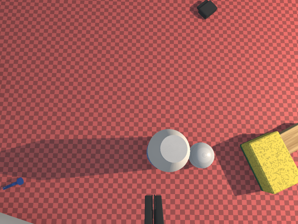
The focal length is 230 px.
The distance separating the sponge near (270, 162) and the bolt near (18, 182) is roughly 41.4 centimeters.
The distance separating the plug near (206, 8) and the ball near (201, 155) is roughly 28.7 centimeters.
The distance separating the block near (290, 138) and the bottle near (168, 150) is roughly 26.5 centimeters.
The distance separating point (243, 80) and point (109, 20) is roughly 28.7 centimeters.
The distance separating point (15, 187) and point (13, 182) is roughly 1.1 centimeters.
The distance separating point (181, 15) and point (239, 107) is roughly 21.5 centimeters.
